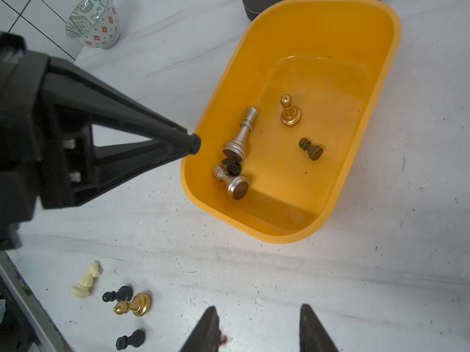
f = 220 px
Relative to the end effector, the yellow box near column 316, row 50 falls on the right.
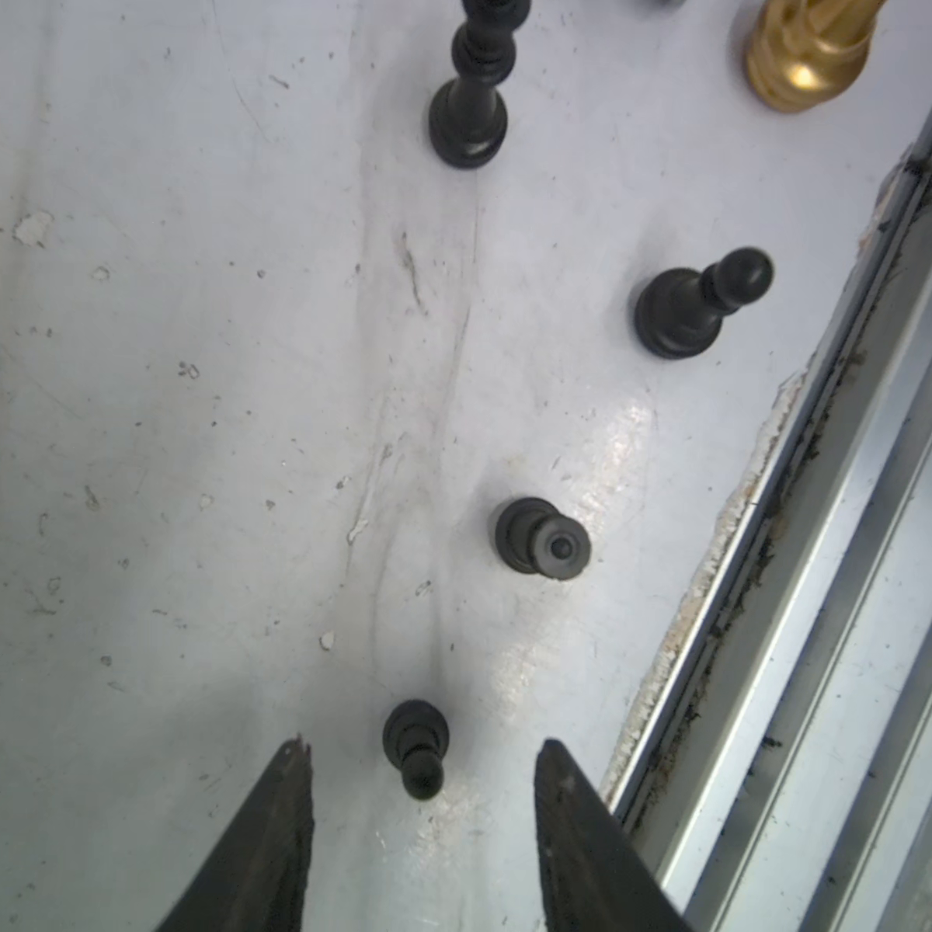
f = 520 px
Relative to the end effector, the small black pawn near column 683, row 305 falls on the right.
